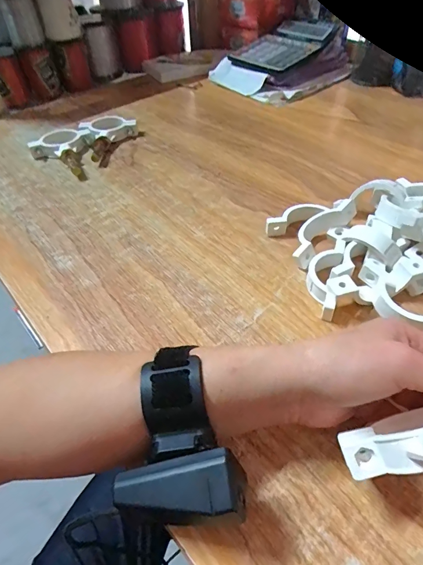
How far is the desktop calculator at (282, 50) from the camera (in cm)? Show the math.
Opposite edges: (228, 58), (336, 27)
Real size ≈ 21.7 cm
Apparent size = √((336 - 228)² + (58 - 27)²) = 112 px
Focal length ≈ 360 px
Distance = focal length · real size / apparent size = 360 · 21.7 / 112 = 69.8 cm
